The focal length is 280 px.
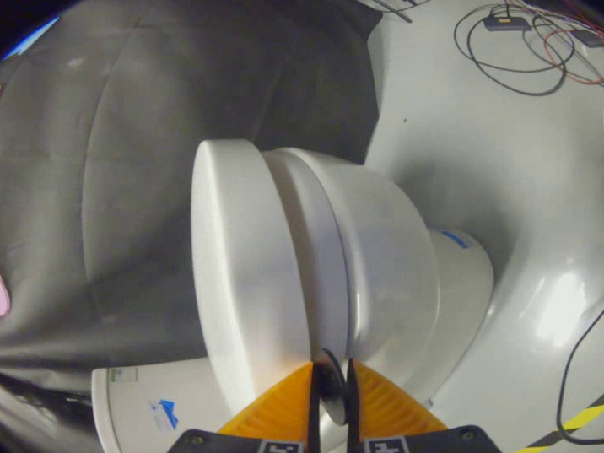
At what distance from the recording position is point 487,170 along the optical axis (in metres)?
0.41

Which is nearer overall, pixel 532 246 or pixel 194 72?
pixel 532 246

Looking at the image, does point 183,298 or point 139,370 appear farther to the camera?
point 183,298

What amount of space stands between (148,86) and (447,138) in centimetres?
63.4

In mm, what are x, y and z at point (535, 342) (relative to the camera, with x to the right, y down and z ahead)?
(333, 180, 256)

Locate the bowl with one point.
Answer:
[385, 268]

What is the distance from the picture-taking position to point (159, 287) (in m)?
0.65

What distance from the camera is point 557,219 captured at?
0.28 meters

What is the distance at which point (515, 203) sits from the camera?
352 mm

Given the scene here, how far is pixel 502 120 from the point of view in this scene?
38.1 centimetres

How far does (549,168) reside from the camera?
296 millimetres

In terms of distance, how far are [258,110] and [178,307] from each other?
2.027 feet

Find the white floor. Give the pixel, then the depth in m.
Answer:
(546, 201), 0.300 m

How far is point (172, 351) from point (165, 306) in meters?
0.22

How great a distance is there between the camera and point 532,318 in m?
0.28

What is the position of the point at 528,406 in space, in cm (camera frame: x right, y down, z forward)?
(32.9, 29.2, 21.3)

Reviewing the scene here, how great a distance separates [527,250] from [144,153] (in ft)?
2.41

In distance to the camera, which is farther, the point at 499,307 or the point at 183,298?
the point at 183,298

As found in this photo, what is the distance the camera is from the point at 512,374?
266mm

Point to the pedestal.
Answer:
[461,285]
